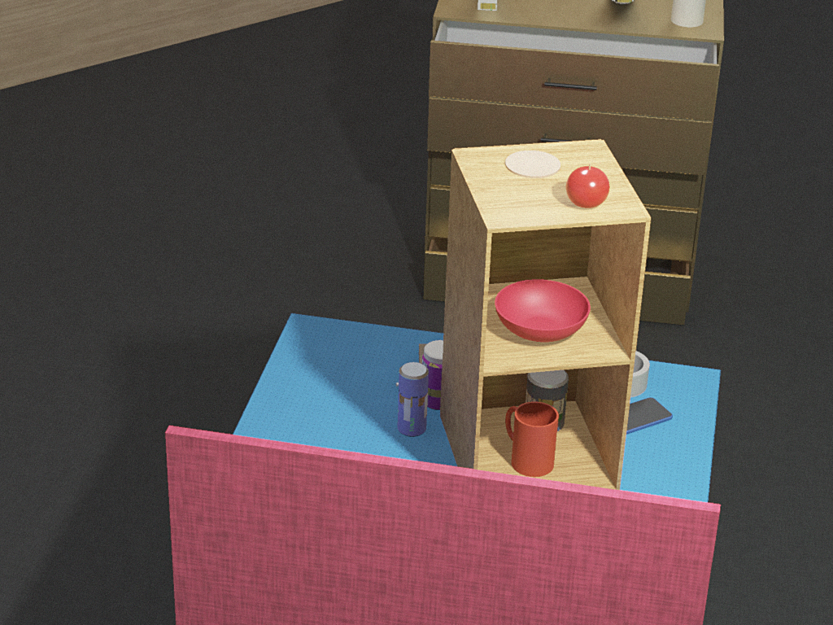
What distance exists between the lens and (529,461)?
3173 millimetres

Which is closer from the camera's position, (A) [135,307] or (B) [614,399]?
(B) [614,399]

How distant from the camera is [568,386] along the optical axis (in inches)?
132.69

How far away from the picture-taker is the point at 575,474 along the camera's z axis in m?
3.199

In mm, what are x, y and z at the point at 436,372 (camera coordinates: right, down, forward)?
(37, 110, 3312)

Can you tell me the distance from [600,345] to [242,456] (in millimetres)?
640

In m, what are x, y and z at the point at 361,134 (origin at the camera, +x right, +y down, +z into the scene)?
(-0.186, -0.603, 6.114)

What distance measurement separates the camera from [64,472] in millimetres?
4498

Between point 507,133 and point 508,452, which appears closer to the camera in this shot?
point 508,452

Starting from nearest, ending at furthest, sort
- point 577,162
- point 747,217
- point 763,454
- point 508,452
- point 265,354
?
point 577,162, point 508,452, point 763,454, point 265,354, point 747,217

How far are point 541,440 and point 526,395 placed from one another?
6.17 inches

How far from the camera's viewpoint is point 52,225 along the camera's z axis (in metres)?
5.532

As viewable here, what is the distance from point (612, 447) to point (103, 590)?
1.487 meters

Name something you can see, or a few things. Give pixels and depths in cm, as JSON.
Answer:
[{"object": "can", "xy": [412, 399], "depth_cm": 324.2}, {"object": "bowl", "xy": [542, 309], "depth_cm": 313.0}]

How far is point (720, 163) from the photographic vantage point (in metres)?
6.010

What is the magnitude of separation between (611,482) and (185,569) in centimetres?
76.1

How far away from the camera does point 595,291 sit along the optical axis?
3195 millimetres

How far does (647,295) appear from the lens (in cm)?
510.9
